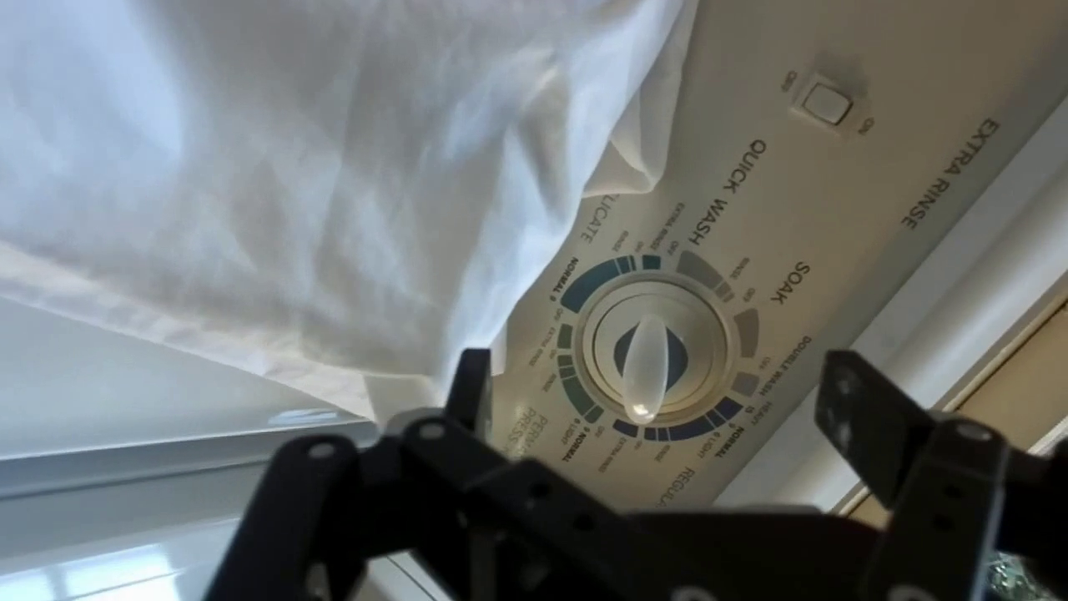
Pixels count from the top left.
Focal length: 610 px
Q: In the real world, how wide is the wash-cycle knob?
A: roughly 0.064 m
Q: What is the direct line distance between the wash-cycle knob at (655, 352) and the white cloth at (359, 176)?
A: roughly 0.142 m
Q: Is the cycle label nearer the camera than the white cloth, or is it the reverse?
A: the white cloth
